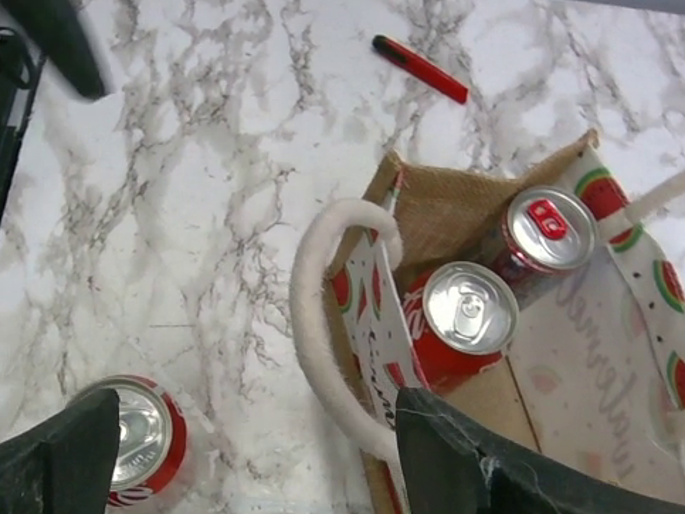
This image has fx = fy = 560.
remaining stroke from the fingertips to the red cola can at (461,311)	4.6 in.
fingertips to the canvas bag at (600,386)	10.9 in.
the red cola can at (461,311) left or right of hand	Right.
